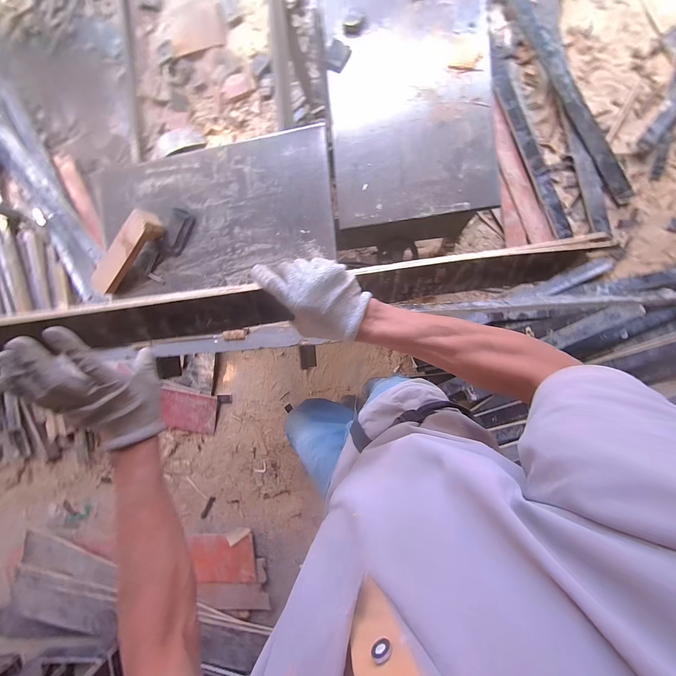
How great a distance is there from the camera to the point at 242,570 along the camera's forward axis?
167.8 centimetres

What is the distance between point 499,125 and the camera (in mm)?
1259

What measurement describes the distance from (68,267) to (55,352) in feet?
6.543

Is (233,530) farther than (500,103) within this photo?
Yes

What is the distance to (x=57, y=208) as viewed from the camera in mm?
1695

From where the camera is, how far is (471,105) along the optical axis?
67.9 centimetres

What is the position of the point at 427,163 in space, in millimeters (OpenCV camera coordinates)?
(220, -431, 706)

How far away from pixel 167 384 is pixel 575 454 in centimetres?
190.4

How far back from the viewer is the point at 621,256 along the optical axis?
128.9cm

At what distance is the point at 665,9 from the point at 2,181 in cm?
353.6

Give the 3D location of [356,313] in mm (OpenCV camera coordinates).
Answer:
(23, -31, 367)

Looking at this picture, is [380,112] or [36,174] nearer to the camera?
[380,112]

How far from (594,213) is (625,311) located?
494 millimetres

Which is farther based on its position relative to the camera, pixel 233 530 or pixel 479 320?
pixel 233 530

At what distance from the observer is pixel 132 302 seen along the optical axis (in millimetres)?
361

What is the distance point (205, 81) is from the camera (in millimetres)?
880

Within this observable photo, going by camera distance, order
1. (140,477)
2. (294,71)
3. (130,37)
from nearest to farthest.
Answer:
(140,477) → (130,37) → (294,71)

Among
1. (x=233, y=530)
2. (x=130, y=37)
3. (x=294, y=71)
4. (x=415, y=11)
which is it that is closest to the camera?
(x=415, y=11)

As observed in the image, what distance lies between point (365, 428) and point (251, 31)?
45.67 inches

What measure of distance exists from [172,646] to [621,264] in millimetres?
1875

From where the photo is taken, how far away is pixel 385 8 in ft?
2.301

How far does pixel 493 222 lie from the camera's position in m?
1.375

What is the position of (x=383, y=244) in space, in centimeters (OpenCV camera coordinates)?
(14.5, -29.8, 91.8)
